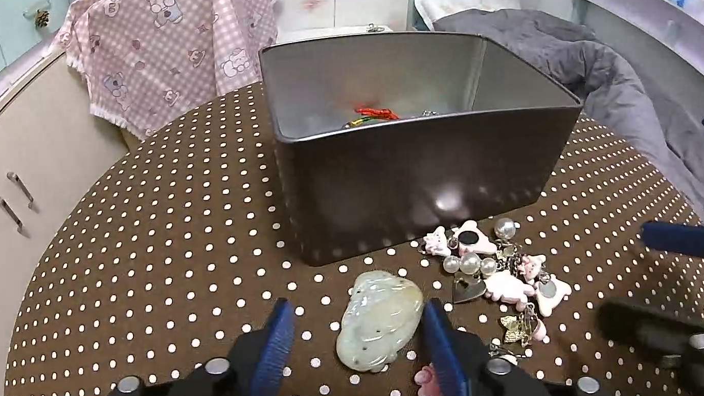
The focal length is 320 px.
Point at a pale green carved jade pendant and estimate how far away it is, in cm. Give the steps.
Pixel: (379, 324)
Edge pixels: (343, 313), (414, 333)
Span in pixels = √((414 - 343)² + (333 - 313)²) = 74 px
Physical span ≈ 2.8 cm
Depth = focal length · physical span / span in pixels = 320 · 2.8 / 74 = 12.1 cm
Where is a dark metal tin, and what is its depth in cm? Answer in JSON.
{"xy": [424, 189], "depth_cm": 12.3}
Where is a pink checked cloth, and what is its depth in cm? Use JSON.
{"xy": [168, 35], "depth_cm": 59.5}
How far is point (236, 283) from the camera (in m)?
0.13
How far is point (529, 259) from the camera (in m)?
0.13
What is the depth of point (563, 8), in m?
1.29
